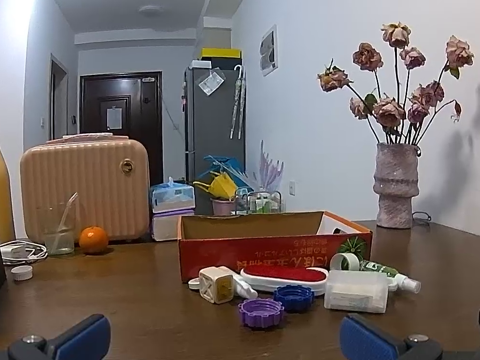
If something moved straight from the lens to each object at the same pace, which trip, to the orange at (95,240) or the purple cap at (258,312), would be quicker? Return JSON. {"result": "the purple cap"}
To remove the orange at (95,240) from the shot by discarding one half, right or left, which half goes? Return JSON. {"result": "left"}
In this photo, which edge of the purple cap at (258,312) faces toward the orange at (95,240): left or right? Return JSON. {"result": "left"}
